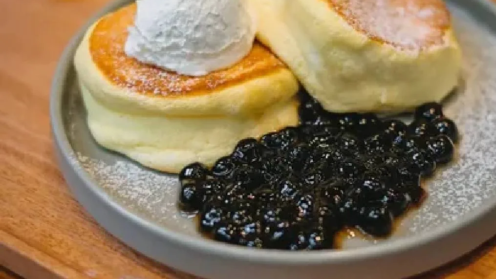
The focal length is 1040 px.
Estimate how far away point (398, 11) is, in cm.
50.6
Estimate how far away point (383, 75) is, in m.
0.48
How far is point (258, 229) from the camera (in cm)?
43.0
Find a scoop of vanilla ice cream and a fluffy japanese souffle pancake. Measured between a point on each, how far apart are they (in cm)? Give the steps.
Scoop of vanilla ice cream: pixel (193, 23), depth: about 47.0 cm
Fluffy japanese souffle pancake: pixel (177, 100), depth: about 45.8 cm
Offset in the image plane: about 3.6 cm
Depth offset = 47.0 - 45.8 = 1.2 cm
Straight-line distance = sqrt(offset in the image plane^2 + depth offset^2) = sqrt(3.6^2 + 1.2^2) = 3.8 cm
